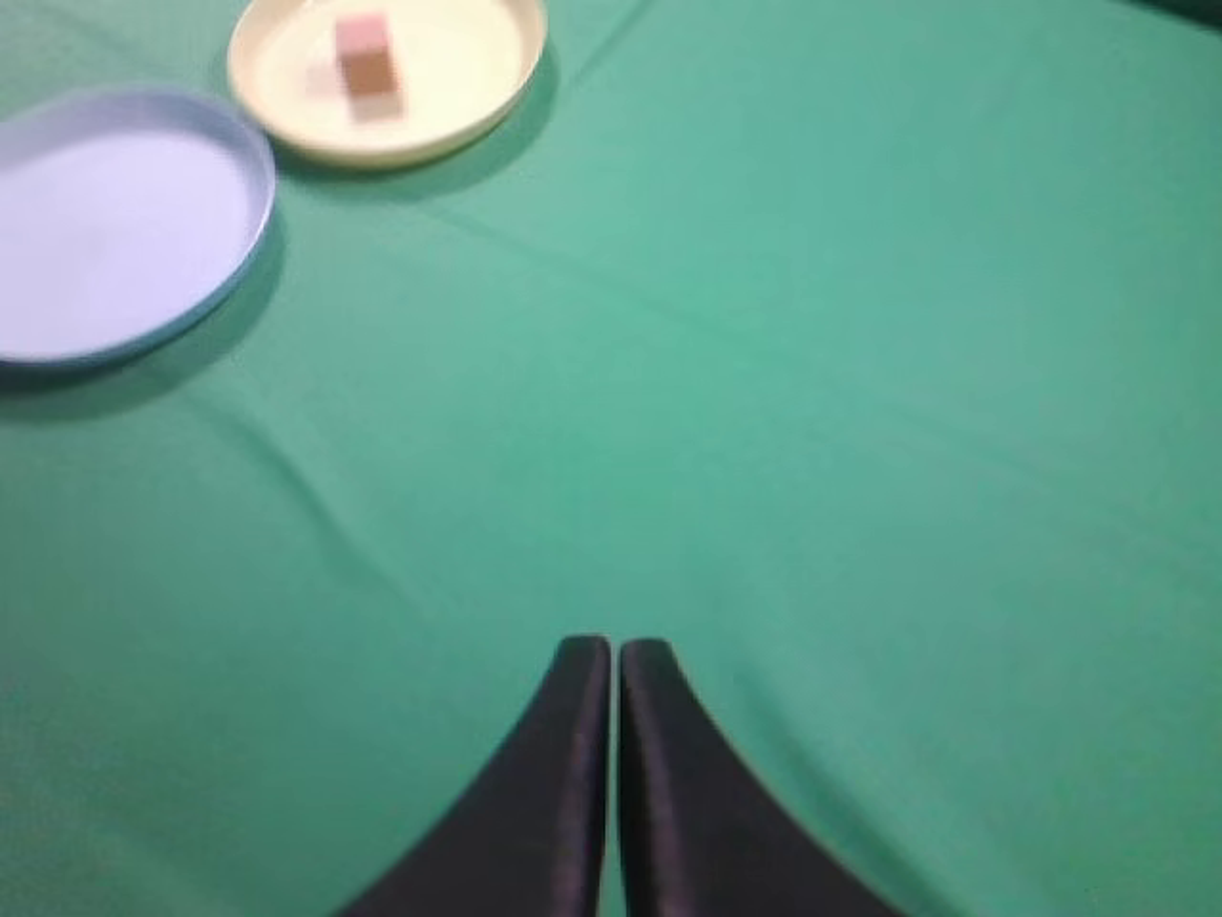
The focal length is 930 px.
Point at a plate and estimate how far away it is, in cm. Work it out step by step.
Location: (466, 79)
Edge pixels: (230, 85), (526, 85)
Size in pixels = 526 - 230 = 296 px
Actual size ≈ 17.2 cm
Depth = focal length · actual size / size in pixels = 930 · 17.2 / 296 = 54.0 cm
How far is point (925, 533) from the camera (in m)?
0.431
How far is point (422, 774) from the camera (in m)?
0.364
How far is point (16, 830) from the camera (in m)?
0.356
